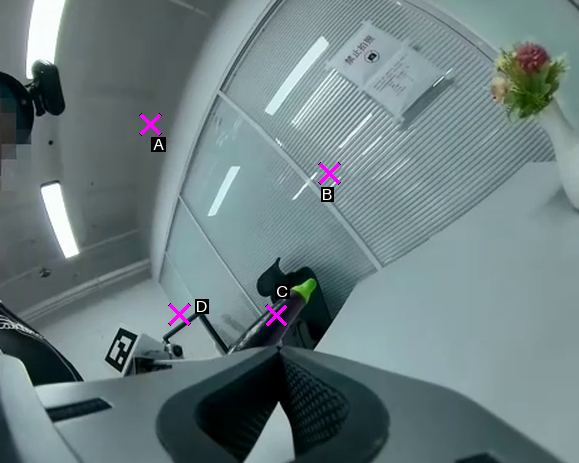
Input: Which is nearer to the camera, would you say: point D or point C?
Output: point C
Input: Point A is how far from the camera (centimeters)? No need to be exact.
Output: 201 centimeters
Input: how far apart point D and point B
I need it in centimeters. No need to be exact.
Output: 353 centimeters
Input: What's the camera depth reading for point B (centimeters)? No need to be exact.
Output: 103 centimeters
